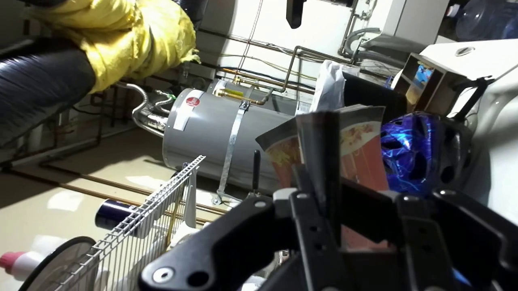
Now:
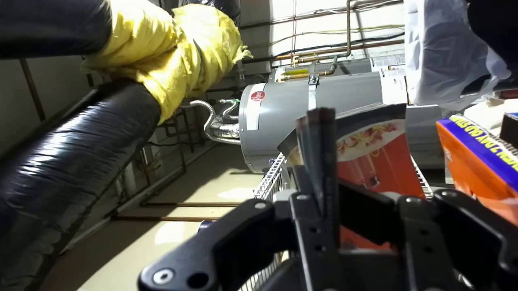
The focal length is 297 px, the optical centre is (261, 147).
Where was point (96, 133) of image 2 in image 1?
[19, 85]
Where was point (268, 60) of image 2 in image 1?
[214, 68]
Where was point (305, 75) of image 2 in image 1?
[240, 97]
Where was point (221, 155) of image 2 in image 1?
[141, 140]
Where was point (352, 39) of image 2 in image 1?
[290, 79]
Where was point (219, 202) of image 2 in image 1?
[126, 185]
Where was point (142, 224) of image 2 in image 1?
[36, 185]
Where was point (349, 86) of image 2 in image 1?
[270, 121]
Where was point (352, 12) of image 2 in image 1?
[296, 57]
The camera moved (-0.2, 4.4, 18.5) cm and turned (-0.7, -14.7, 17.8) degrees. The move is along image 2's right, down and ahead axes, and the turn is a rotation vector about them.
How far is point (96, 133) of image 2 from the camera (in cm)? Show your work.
Match in image 1: (19, 85)
Lens distortion: small
Without the rotation = (19, 85) rotated by (0.7, 14.7, -17.8) degrees = (119, 146)
Disparity in x = 119 - 96 = 23 px
Pixels from centre = 119 - 261 = -142 px
Depth = (focal length · move right - pixels from centre · move ahead) / disparity = (297 · (-0.2) - (-142) · 18.5) / 23 = (-59.4 - (-2627)) / 23 = 2567.6 / 23 = 111.6 cm
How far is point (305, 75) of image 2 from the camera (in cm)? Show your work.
Match in image 1: (240, 97)
Lens distortion: small
Without the rotation = (240, 97) rotated by (0.7, 14.7, -17.8) degrees = (300, 90)
Disparity in y = 90 - 75 = 15 px
Pixels from centre = 90 - 147 = -57 px
Depth = (focal length · move down - pixels from centre · move ahead) / disparity = (297 · 4.4 - (-57) · 18.5) / 15 = (1306.8 - (-1054.5)) / 15 = 2361.3 / 15 = 157.4 cm
